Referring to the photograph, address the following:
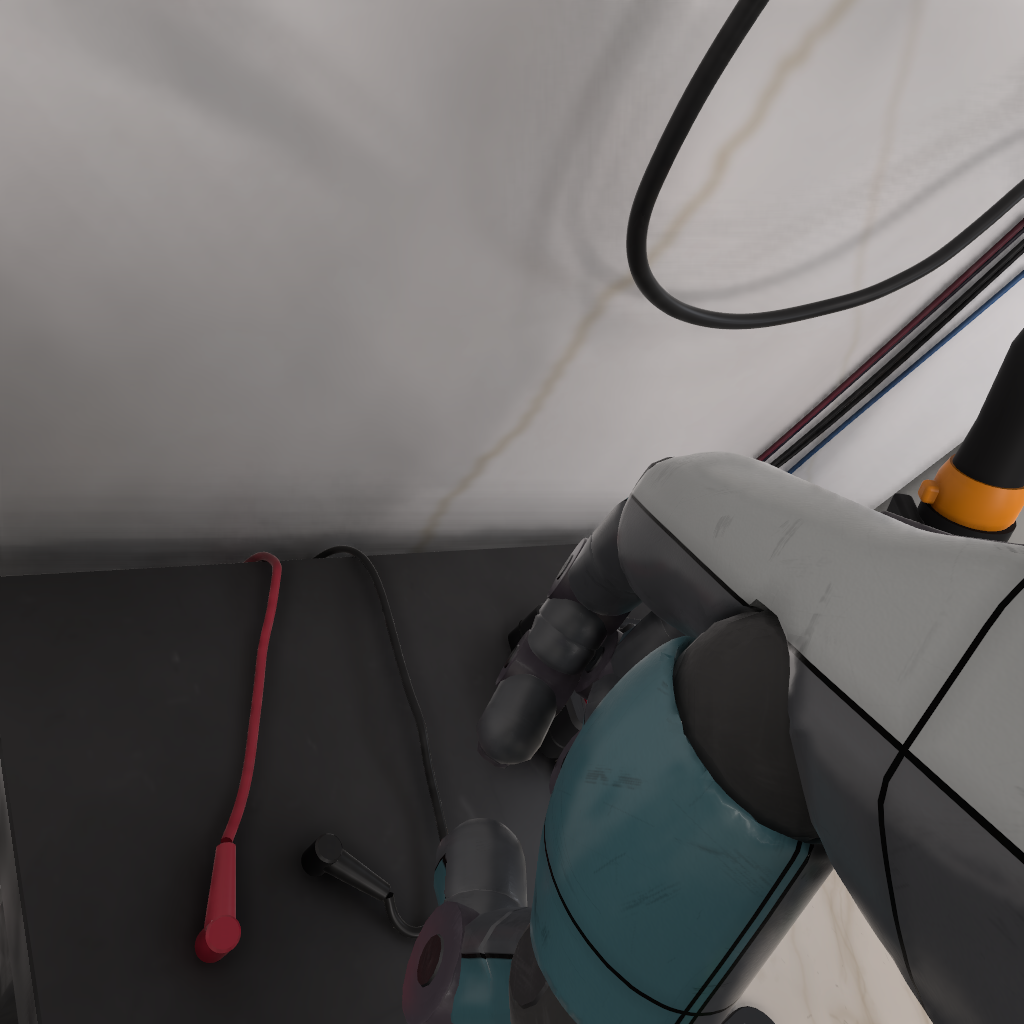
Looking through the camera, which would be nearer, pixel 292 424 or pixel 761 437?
pixel 292 424

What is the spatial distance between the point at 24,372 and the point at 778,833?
0.212 meters

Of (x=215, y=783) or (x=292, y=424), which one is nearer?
(x=215, y=783)

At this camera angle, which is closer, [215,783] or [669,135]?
[669,135]

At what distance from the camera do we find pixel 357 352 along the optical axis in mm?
247

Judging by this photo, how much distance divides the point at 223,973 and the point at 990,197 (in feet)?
1.505

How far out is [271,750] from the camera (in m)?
0.243

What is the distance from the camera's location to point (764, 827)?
0.289ft

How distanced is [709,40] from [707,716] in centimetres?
20.6

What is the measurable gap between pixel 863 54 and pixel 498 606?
0.864ft

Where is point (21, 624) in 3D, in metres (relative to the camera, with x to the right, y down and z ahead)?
(-0.153, 0.035, 0.224)

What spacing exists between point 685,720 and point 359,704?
0.202 metres

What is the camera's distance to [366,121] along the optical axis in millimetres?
184

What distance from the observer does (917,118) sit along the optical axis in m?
0.285

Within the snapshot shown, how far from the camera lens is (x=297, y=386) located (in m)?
0.247

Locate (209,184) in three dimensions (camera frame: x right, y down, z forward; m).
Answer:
(-0.075, -0.081, 0.178)

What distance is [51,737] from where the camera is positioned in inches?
8.22

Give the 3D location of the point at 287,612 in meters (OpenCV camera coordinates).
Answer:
(-0.089, 0.040, 0.283)

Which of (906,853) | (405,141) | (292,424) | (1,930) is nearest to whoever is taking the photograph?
(906,853)

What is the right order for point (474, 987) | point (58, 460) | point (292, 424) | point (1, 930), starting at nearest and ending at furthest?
point (474, 987) < point (58, 460) < point (292, 424) < point (1, 930)

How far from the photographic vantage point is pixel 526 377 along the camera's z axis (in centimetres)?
30.3

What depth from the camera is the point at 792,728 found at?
0.084m

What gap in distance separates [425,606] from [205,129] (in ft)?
0.690
